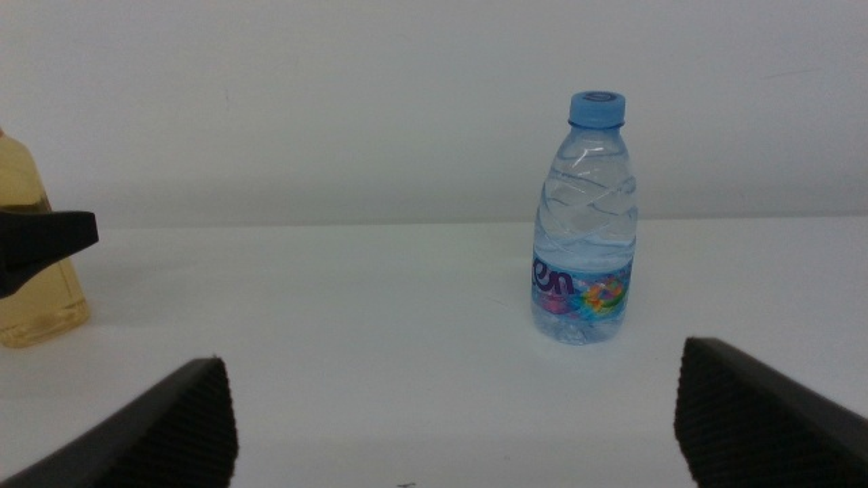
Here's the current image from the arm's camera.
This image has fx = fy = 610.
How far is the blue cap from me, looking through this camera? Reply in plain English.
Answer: The estimated depth of the blue cap from the camera is 14.0 in.
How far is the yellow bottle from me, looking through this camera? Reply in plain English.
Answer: The estimated depth of the yellow bottle from the camera is 18.0 in.
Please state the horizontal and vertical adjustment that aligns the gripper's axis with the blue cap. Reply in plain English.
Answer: Before approaching the blue cap, the arm must first move 3.5 in right and 1.0 in up.
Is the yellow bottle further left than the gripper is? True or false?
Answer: True.
